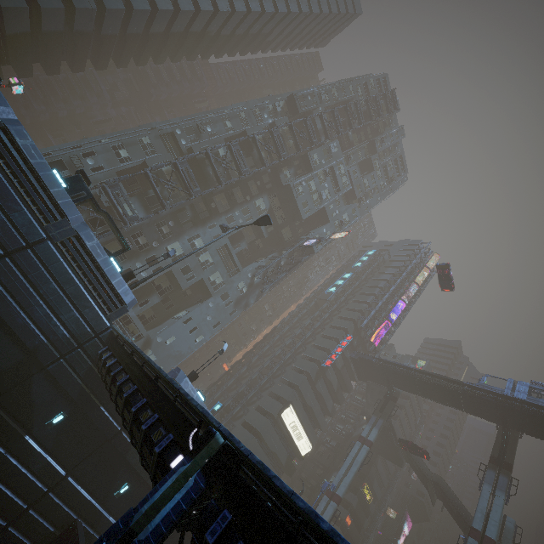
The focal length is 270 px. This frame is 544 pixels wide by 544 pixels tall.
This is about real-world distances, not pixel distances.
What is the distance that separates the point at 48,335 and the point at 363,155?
61303mm

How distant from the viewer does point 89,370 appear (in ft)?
52.6

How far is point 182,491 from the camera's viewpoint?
20.4ft

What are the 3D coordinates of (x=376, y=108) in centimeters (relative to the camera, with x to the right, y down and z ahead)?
(2201, -3459, 5750)

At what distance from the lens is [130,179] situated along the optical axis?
3148 centimetres

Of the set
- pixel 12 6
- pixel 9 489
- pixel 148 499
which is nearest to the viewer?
pixel 148 499

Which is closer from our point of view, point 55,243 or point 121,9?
point 55,243

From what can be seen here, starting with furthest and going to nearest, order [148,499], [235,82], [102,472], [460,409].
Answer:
1. [235,82]
2. [460,409]
3. [102,472]
4. [148,499]

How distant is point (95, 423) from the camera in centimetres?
1630

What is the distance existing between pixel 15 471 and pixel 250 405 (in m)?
33.6

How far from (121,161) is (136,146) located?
2.44 m

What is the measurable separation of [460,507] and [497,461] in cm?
1364

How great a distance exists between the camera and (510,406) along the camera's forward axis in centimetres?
3394

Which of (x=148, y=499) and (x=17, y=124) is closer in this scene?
(x=148, y=499)

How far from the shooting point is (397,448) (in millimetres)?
51844

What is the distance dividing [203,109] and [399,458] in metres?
89.0

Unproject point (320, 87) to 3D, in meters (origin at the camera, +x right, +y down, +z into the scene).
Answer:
(9.51, -36.43, 53.84)

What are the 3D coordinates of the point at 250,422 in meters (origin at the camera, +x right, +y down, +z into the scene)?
(-3.26, 22.71, 40.94)

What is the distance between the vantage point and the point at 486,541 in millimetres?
28625

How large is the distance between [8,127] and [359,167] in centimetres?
5902

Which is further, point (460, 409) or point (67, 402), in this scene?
point (460, 409)

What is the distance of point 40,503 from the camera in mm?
14766

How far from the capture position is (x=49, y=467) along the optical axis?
14984 millimetres
